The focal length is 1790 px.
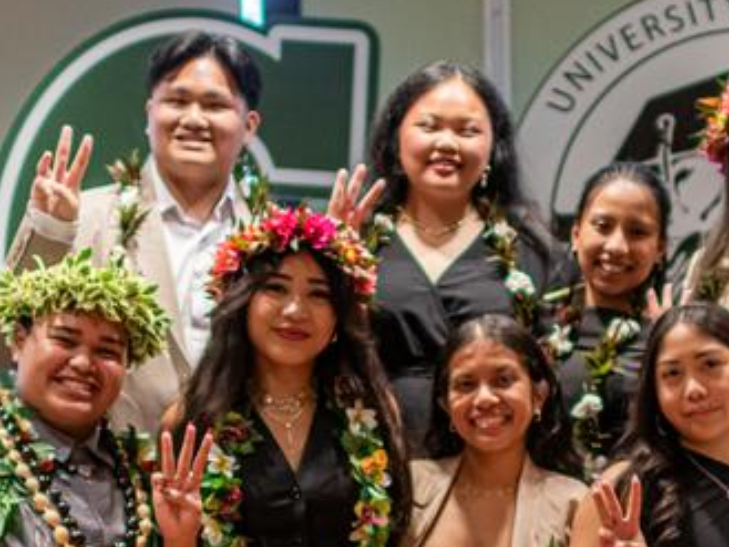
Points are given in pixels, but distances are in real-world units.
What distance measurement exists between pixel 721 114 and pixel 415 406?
3.21ft

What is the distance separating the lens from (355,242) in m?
3.36

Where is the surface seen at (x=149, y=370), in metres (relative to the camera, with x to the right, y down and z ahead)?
(-0.43, 0.20, 3.65)

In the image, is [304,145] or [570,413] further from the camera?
[304,145]

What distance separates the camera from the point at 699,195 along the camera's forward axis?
5.35m

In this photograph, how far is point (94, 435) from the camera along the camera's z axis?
3.18 m

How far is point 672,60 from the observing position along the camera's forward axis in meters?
5.38

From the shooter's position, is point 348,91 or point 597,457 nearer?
point 597,457

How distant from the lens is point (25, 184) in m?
5.43

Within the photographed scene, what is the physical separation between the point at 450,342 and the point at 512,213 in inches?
25.1

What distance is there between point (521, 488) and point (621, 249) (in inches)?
29.5

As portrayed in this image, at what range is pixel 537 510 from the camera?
3.24 meters

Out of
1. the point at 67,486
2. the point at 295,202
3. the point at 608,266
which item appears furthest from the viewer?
the point at 295,202

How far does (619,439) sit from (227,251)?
2.81 feet

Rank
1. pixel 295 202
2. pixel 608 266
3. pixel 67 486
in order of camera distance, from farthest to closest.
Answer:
pixel 295 202
pixel 608 266
pixel 67 486

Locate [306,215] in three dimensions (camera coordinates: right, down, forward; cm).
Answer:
(-10, -10, 332)

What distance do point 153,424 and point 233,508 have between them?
482 millimetres

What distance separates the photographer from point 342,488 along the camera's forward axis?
3228mm

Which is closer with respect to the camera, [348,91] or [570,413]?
[570,413]

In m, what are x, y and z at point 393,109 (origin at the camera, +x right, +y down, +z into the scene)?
(0.06, -0.36, 3.94)

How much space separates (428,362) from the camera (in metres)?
3.65

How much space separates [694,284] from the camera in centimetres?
378

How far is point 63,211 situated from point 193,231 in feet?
1.16
